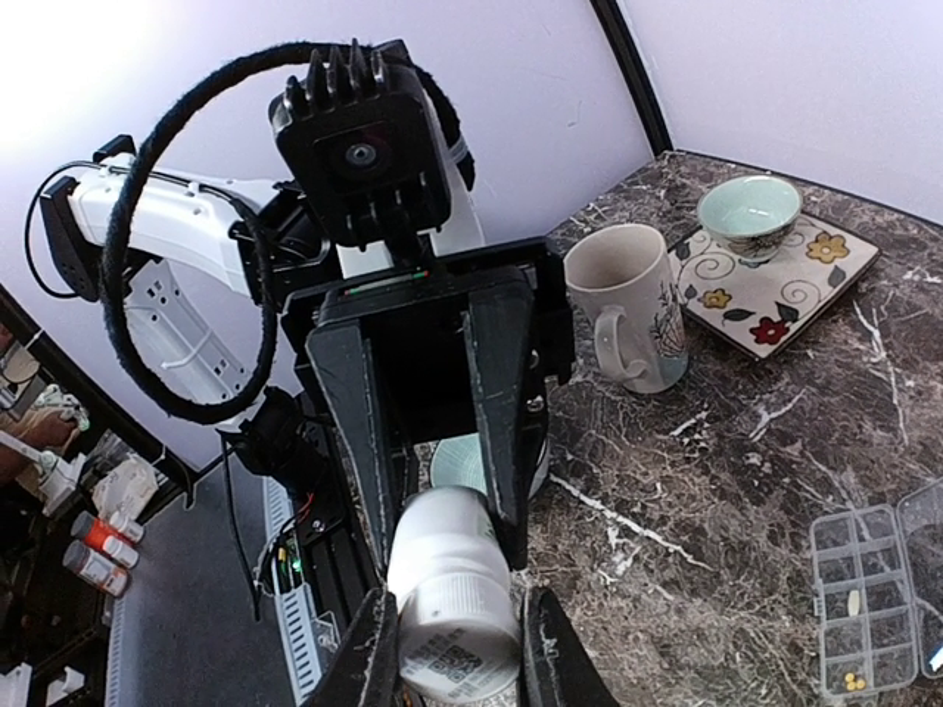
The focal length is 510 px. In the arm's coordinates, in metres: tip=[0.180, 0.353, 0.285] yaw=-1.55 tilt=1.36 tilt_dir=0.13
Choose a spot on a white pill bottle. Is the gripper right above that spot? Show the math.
White pill bottle: pixel (450, 575)
Spot straight below the gripper: (459, 611)
Offset right in the image: about 0.002 m
Offset up in the image: about 0.004 m
Image right, in the arm's axes = (cos(yaw), sin(yaw)) = (cos(-1.55), sin(-1.55)) = (0.021, -1.000)
Image up, in the arm's axes = (-sin(yaw), cos(yaw)) = (1.000, 0.021)
Move = offset right * image right + offset up * image up = 0.002 * (0.021, -1.000) + 0.004 * (1.000, 0.021) = (0.004, -0.002) m
Goal = tip + move = (0.180, 0.353) + (0.004, -0.002) = (0.184, 0.351) m
Length of the move = sqrt(0.004^2 + (-0.002)^2) = 0.004 m
Lined up (within 0.02 m)? 0.004 < 0.02, so yes
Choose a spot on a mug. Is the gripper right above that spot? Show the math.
Mug: pixel (640, 295)
Spot straight below the gripper: (459, 611)
Offset right in the image: about 0.079 m
Offset up in the image: about 0.276 m
Image right, in the arm's axes = (cos(yaw), sin(yaw)) = (cos(-1.55), sin(-1.55)) = (0.021, -1.000)
Image up, in the arm's axes = (-sin(yaw), cos(yaw)) = (1.000, 0.021)
Move = offset right * image right + offset up * image up = 0.079 * (0.021, -1.000) + 0.276 * (1.000, 0.021) = (0.278, -0.073) m
Goal = tip + move = (0.180, 0.353) + (0.278, -0.073) = (0.458, 0.280) m
Length of the move = sqrt(0.278^2 + (-0.073)^2) = 0.287 m
Lined up (within 0.02 m)? 0.287 >= 0.02, so no
